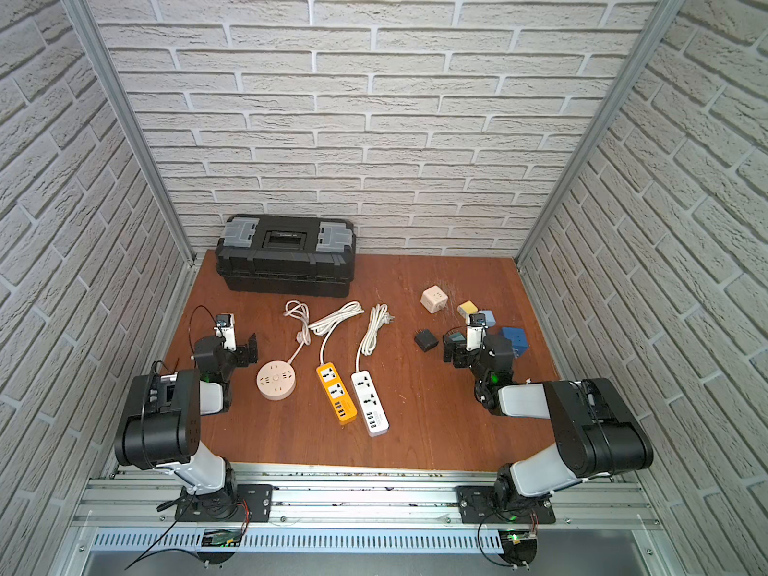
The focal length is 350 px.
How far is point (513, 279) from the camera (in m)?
1.187
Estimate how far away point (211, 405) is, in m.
0.684
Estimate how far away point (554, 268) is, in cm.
109.0
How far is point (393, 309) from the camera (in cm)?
108.9
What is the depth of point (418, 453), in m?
0.829
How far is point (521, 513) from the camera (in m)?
0.694
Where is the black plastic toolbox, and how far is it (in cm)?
(282, 256), 100.0 cm
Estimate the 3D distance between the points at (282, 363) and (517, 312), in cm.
74.3
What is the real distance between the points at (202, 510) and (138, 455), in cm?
31.9
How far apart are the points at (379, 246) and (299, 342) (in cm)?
47.0
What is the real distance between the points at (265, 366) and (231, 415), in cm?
14.5
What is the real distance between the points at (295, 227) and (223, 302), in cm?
33.4
